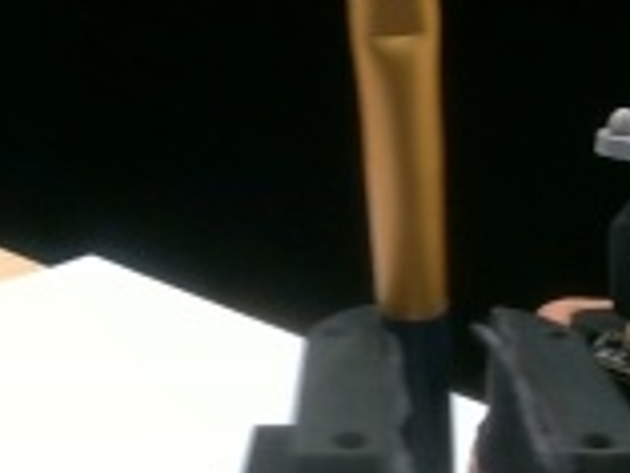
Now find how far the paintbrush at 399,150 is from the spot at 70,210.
~1.47 m.
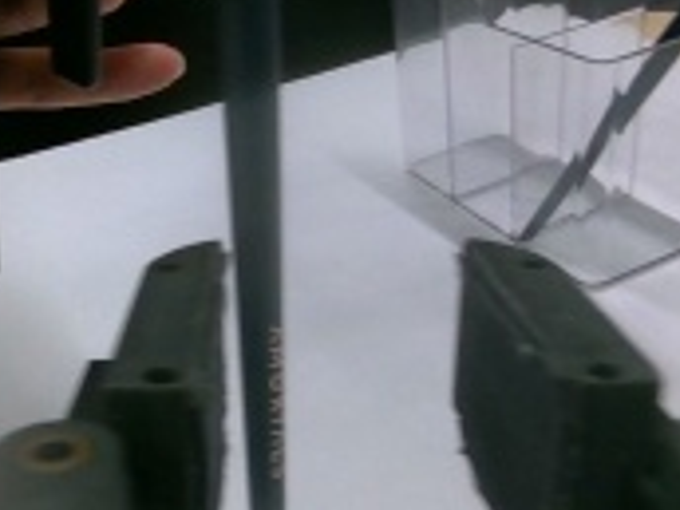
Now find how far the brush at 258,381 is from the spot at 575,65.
~0.19 m.
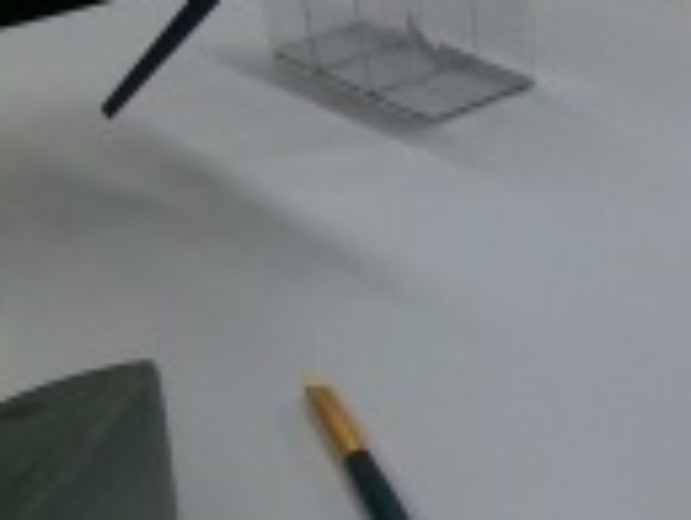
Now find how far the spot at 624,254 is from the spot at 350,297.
~0.09 m.
